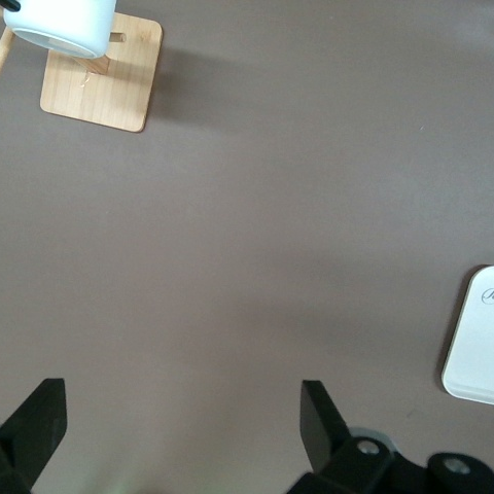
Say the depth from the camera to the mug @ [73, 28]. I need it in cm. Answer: 32.5
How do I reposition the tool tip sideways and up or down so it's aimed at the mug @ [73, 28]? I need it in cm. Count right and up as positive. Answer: -10.1, 23.1
